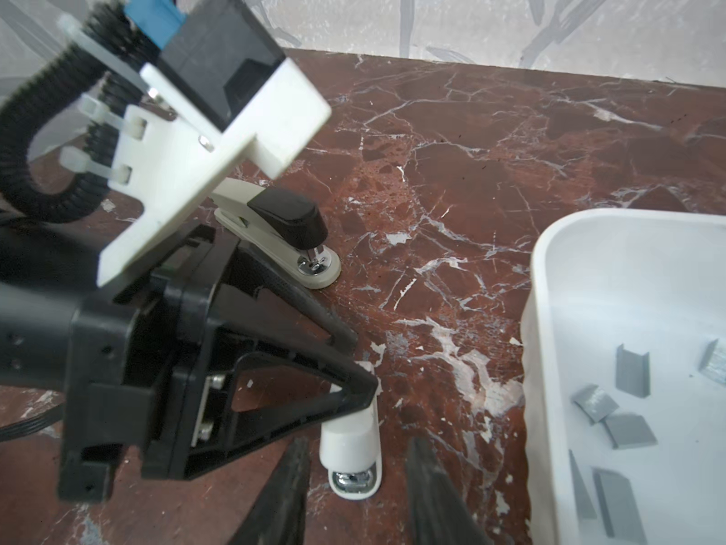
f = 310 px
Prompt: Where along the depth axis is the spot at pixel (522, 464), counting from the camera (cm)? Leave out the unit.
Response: 16.1

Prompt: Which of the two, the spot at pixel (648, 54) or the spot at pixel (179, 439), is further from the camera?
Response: spot at pixel (648, 54)

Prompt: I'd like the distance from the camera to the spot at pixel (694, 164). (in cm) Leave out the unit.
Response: 29.4

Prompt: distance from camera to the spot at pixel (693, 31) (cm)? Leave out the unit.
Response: 38.3

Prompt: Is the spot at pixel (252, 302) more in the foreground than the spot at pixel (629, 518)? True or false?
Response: True

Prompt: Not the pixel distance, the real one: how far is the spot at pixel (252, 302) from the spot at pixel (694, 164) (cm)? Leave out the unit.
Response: 40.5

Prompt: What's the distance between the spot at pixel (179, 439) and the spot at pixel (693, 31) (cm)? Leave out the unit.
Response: 62.6

